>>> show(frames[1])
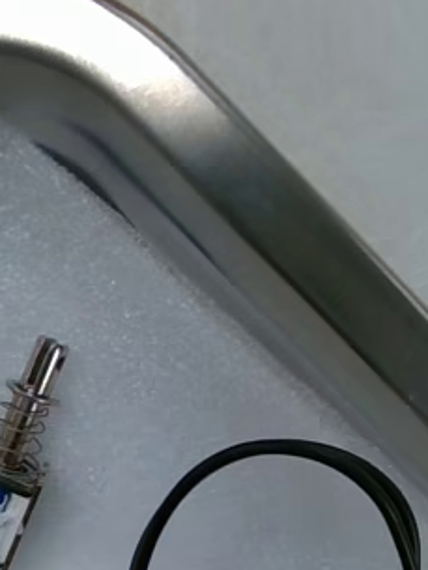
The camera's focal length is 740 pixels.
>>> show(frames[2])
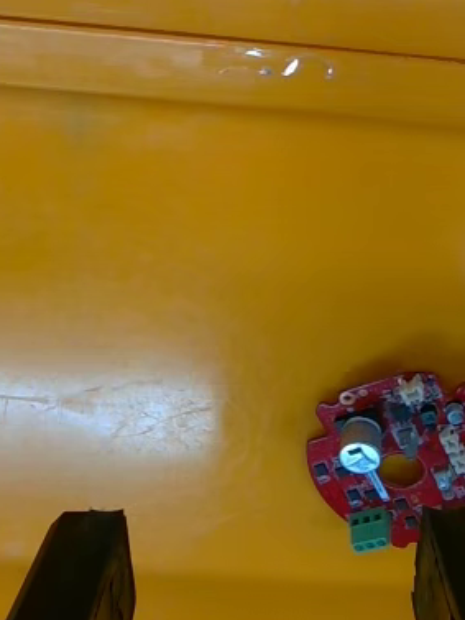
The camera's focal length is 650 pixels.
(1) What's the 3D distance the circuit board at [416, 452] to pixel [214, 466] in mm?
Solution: 85
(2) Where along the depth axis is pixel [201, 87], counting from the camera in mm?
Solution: 149
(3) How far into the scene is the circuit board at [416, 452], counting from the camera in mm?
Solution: 264
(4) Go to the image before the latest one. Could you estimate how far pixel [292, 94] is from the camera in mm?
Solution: 140
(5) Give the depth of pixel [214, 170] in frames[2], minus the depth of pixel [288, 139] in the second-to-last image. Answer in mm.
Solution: 83
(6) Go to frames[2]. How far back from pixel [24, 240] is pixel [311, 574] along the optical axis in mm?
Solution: 74
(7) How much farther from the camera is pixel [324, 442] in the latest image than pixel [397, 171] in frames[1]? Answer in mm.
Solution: 126
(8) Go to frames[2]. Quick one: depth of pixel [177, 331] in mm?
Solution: 256
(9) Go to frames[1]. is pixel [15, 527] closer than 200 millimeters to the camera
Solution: Yes.
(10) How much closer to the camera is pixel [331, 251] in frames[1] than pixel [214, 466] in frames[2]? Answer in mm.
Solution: 177
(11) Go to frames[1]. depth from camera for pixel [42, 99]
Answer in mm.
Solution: 115
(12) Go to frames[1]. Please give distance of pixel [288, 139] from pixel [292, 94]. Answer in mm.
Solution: 8
